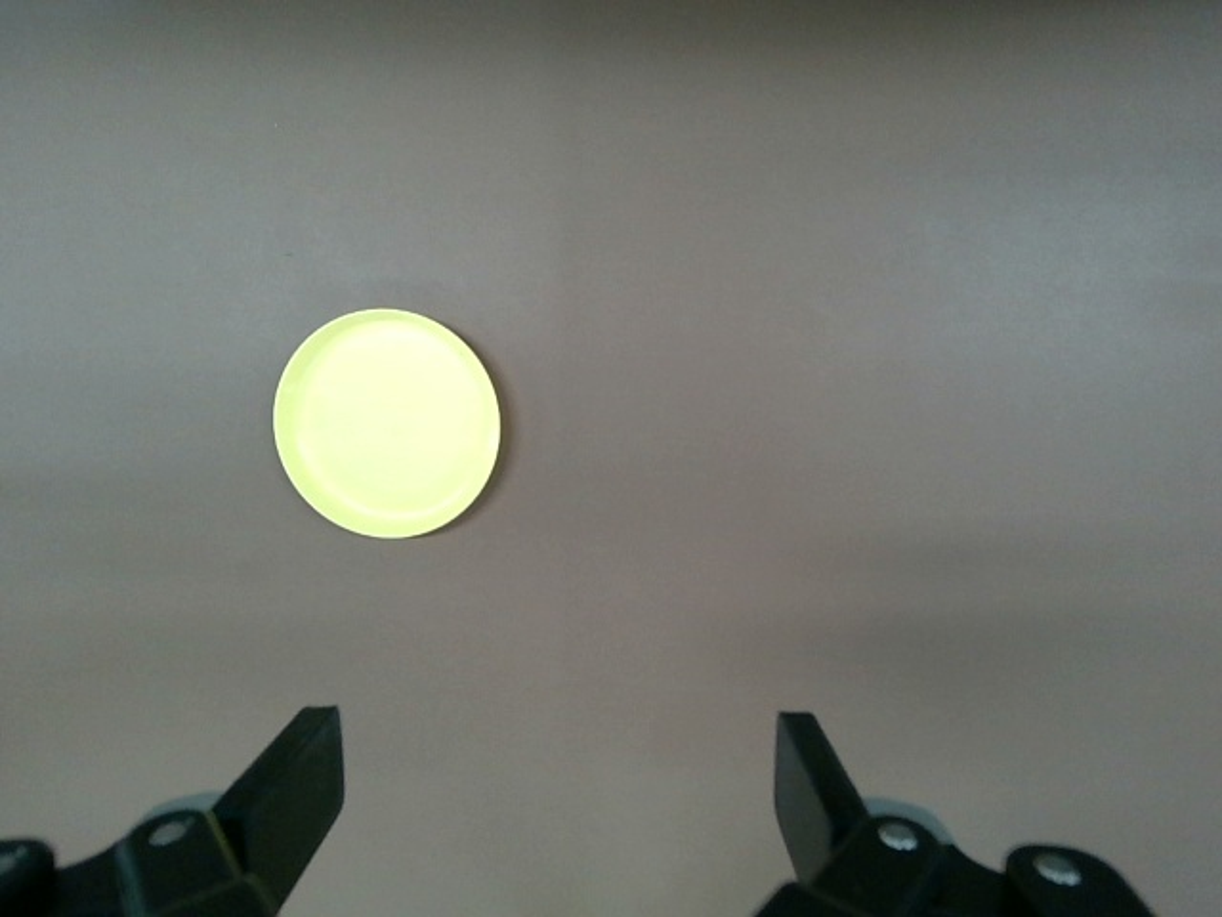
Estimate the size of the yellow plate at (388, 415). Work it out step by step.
True size ≈ 18.6 cm
Opposite edges: (305, 341), (468, 505)
Size in pixels = √((468 − 305)² + (505 − 341)²) = 231 px
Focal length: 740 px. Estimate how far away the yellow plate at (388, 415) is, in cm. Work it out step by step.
Distance = focal length × true size / size in pixels = 740 × 18.6 / 231 = 59.6 cm
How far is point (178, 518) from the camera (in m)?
0.629
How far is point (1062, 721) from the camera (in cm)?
61.8
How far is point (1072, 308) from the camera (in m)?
0.582
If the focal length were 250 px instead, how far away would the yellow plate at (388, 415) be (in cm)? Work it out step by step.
Distance = focal length × true size / size in pixels = 250 × 18.6 / 231 = 20.1 cm
